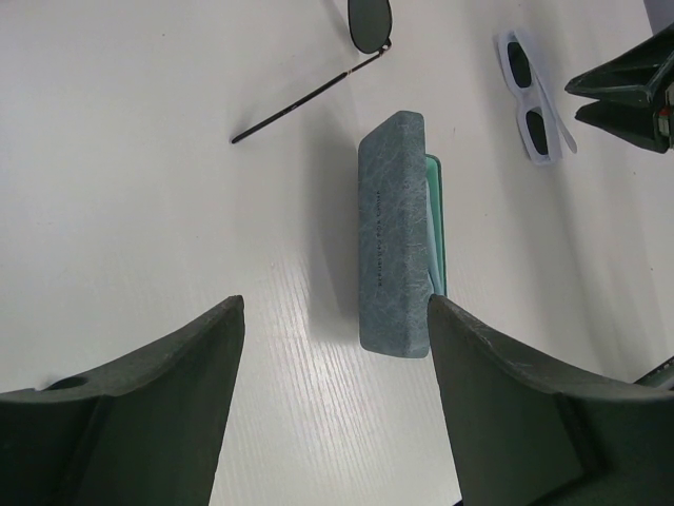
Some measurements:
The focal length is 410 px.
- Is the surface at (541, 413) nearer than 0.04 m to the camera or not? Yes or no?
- no
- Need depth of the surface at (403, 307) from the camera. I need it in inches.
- The surface at (403, 307) sits about 9.8 in away.
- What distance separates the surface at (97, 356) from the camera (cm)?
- 24.3 cm from the camera.
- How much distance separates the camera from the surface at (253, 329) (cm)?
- Depth: 28.6 cm.
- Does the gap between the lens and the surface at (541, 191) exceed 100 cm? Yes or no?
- no
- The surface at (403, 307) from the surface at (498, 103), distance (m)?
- Best guess: 0.284 m.
